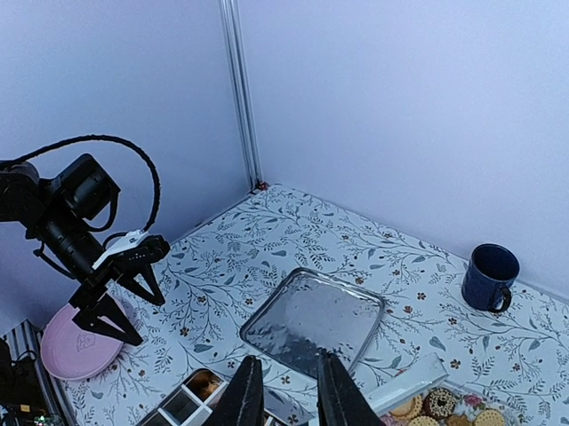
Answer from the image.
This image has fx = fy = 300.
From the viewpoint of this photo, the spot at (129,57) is 20.2 inches away.
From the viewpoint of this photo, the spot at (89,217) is 12.8 inches away.
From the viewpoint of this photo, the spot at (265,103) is 29.1 inches away.
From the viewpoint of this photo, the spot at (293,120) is 27.7 inches away.
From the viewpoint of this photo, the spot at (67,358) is 16.0 inches away.
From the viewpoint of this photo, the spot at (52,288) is 20.7 inches away.
